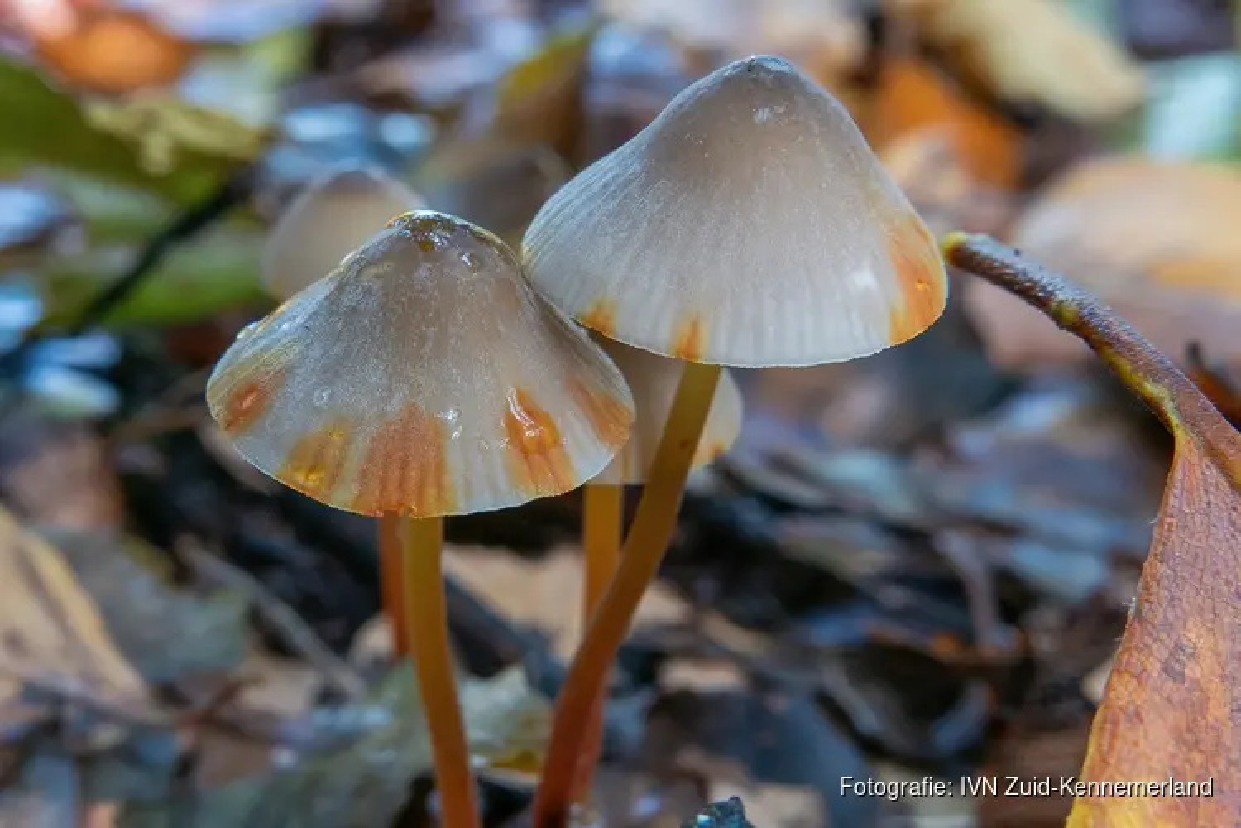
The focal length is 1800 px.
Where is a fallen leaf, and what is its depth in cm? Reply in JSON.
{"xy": [167, 285], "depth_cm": 18.6}
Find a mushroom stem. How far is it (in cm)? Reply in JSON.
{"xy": [596, 587], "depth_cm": 13.1}
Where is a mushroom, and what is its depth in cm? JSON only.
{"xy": [722, 288], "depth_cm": 10.7}
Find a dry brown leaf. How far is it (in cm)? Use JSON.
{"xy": [546, 592], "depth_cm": 17.0}
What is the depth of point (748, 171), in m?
0.109
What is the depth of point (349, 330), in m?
0.109
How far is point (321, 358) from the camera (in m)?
0.109
